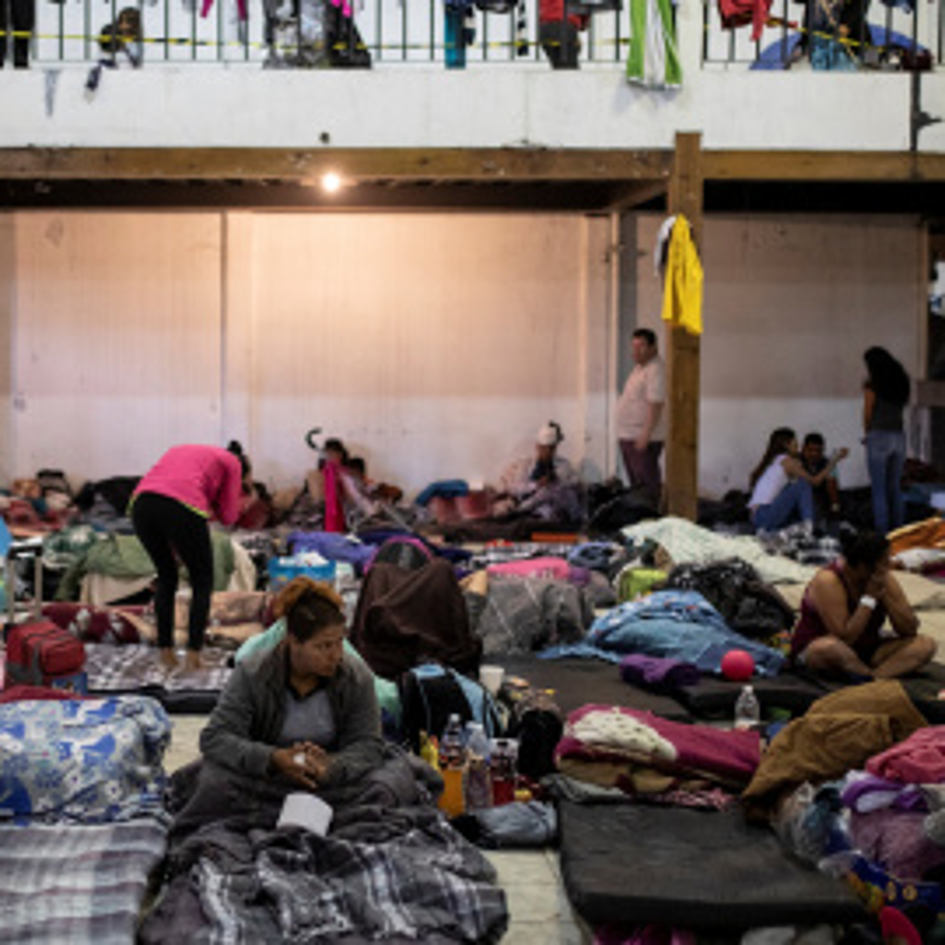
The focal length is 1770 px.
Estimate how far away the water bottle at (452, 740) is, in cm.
652.0
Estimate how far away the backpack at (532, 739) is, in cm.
682.0
